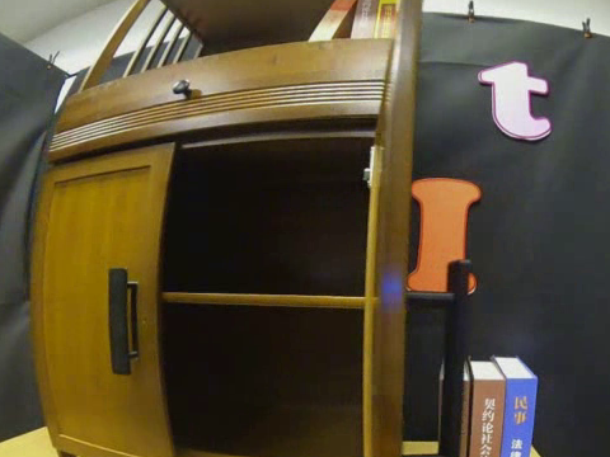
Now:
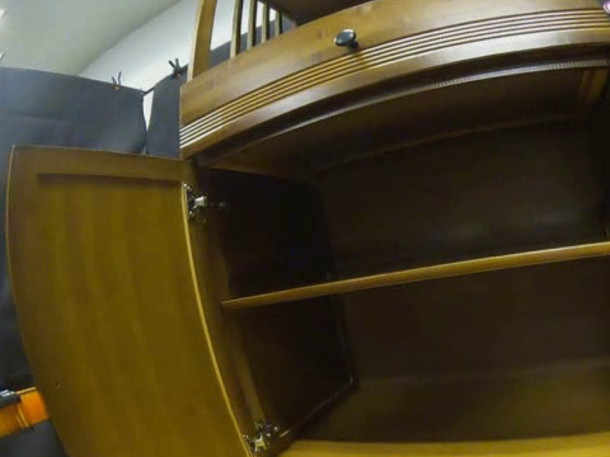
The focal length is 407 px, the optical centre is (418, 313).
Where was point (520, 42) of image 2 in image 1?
[306, 110]
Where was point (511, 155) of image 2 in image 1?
[322, 204]
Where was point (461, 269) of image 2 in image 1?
[204, 299]
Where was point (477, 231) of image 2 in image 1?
[276, 269]
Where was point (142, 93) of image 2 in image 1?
[67, 76]
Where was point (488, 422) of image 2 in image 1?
[244, 439]
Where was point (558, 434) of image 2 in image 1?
out of view
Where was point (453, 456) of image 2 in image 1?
out of view
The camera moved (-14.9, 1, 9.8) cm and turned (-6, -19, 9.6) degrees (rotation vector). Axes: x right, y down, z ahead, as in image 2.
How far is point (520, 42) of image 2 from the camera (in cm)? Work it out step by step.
Match in image 1: (306, 110)
Lens distortion: too large to triangulate
Depth ≈ 32.4 cm
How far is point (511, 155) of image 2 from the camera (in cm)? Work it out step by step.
Match in image 1: (322, 204)
Lens distortion: too large to triangulate
Depth ≈ 68.0 cm
